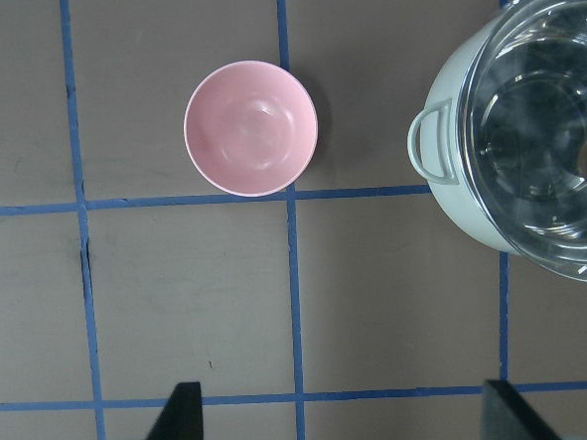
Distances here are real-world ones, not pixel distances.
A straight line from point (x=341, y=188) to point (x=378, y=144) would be 64 mm long.
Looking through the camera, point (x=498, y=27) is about 372 mm away.
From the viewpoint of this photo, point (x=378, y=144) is 510 mm away.
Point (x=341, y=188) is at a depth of 516 mm.
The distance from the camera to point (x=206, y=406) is 543 mm.
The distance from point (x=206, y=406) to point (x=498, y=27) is 495 mm.
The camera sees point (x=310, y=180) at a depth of 516 mm.
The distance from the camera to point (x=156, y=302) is 536 mm.
